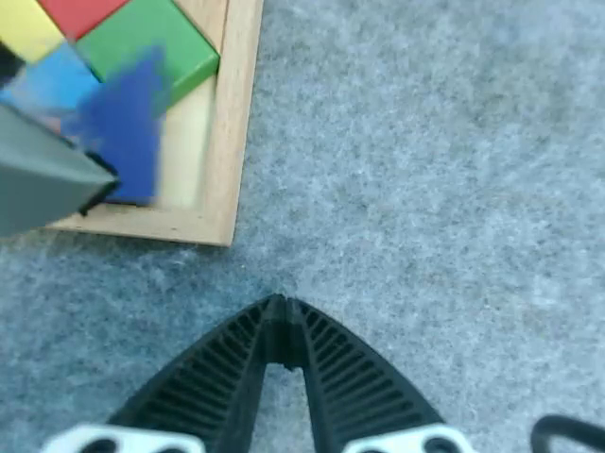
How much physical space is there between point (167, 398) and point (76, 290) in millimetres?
78

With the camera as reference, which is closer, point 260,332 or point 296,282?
point 260,332

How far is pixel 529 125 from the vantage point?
14.0 cm

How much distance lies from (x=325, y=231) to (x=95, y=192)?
2.68 inches

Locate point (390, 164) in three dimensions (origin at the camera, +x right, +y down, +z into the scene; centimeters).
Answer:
(2.6, -2.1, 14.1)

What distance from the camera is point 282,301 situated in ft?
0.378

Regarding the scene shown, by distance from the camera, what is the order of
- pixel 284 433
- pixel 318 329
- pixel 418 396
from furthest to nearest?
pixel 284 433
pixel 318 329
pixel 418 396

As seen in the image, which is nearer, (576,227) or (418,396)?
(418,396)

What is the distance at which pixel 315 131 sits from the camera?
5.65 inches

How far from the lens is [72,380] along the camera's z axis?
135mm

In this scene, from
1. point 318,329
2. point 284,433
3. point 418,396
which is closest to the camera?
point 418,396

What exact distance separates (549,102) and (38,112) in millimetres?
166

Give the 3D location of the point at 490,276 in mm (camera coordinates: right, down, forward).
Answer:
(56, 15, 135)

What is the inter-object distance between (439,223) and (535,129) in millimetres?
44

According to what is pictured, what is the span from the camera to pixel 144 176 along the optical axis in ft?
0.422

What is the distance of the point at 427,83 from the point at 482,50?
0.022 m

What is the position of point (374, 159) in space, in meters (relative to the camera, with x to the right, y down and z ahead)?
(0.021, -0.023, 0.142)

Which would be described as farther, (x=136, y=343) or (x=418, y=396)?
(x=136, y=343)

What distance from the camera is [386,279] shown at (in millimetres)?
136

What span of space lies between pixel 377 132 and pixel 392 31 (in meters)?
0.036

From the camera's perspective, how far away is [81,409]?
133mm

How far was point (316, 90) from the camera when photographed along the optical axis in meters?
0.145

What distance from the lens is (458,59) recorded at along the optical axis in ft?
0.474
